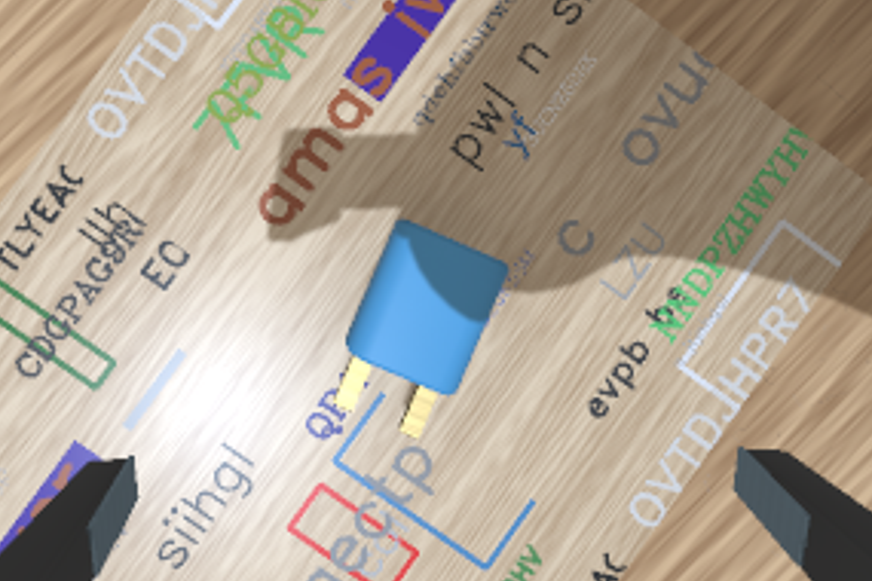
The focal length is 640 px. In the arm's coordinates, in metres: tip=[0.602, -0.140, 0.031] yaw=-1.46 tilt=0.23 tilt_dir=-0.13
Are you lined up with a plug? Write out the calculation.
Plug: pixel (420, 316)
Where the gripper would land: (392, 357)
Offset right in the image: about 0.008 m
Offset up in the image: about 0.012 m
Image right, in the arm's axes = (cos(yaw), sin(yaw)) = (cos(-1.46), sin(-1.46)) = (0.111, -0.994)
Image up, in the arm's axes = (-sin(yaw), cos(yaw)) = (0.994, 0.111)
Move = offset right * image right + offset up * image up = 0.008 * (0.111, -0.994) + 0.012 * (0.994, 0.111) = (0.013, -0.007) m
New position = tip + move = (0.602, -0.140) + (0.013, -0.007) = (0.615, -0.147) m
Length of the move = sqrt(0.013^2 + (-0.007)^2) = 0.015 m
Lined up (within 0.02 m)? 0.015 < 0.02, so yes
